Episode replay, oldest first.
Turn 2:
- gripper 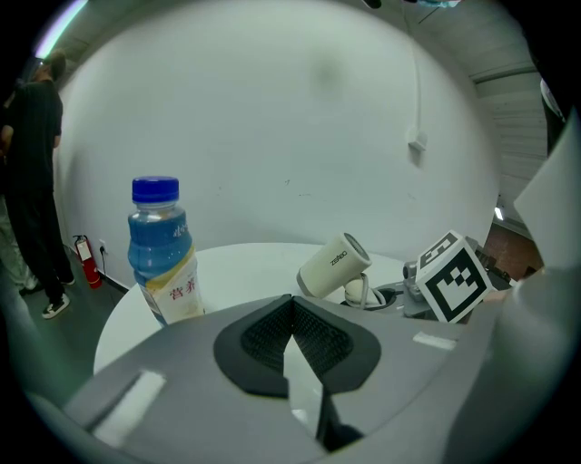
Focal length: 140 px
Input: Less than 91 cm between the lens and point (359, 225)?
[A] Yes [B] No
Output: A
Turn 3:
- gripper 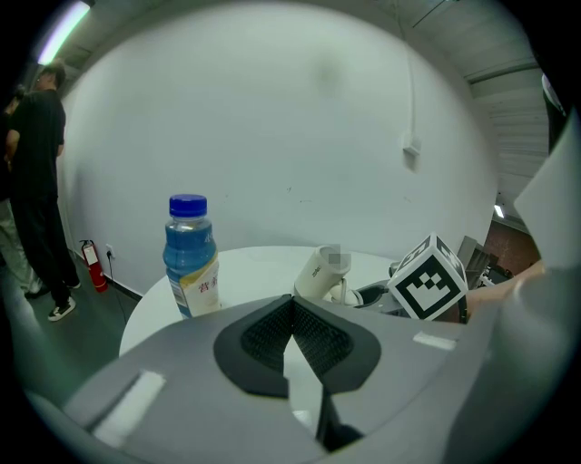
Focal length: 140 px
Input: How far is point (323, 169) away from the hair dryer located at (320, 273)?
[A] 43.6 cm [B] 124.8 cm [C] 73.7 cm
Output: A
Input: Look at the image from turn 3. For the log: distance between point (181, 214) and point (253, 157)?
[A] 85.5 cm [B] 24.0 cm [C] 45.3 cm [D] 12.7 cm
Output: C
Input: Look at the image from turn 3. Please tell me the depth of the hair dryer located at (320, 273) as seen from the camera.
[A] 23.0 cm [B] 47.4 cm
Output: A
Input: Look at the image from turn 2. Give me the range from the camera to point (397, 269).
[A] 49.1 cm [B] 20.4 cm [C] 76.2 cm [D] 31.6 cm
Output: A
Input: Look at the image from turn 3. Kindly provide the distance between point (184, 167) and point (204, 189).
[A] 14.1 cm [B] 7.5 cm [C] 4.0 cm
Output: A
